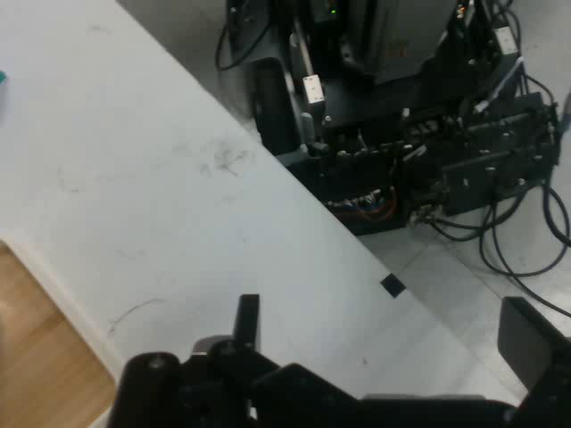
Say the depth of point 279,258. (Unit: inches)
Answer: 18.3
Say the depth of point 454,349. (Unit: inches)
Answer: 17.4
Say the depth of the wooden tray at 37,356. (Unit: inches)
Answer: 17.7
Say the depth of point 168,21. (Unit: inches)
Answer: 44.6
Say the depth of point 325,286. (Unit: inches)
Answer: 18.0
